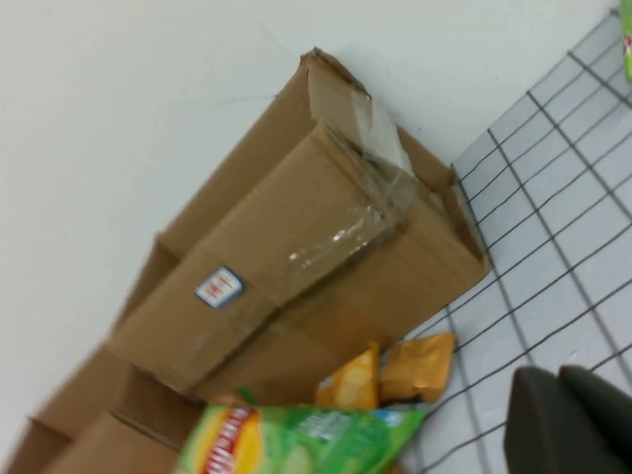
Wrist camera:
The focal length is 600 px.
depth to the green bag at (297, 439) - 38 centimeters.
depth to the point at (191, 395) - 53 centimeters.
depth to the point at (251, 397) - 54 centimeters.
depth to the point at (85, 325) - 71 centimeters.
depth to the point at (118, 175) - 61 centimeters.
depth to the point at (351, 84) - 54 centimeters.
